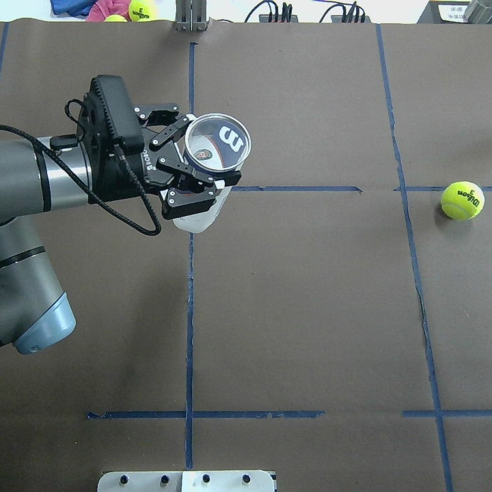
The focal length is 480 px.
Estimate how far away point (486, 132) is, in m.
0.94
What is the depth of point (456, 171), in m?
0.91
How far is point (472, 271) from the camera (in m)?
0.84
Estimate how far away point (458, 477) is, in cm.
73.1
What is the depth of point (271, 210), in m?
0.89
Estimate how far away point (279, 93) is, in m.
0.98
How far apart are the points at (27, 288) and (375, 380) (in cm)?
56.1
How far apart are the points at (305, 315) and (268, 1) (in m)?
0.77
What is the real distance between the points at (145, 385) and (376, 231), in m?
0.49
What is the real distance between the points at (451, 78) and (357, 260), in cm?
46.1
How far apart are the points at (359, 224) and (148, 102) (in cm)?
48.0
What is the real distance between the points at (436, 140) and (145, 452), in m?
0.78
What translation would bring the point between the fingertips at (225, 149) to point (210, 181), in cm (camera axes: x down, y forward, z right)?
4.4, -4.5, -1.9
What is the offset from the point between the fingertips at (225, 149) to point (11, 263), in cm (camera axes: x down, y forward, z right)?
13.6, -4.5, -24.2
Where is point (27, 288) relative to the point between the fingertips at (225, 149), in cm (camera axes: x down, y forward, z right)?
16.5, -4.2, -22.6
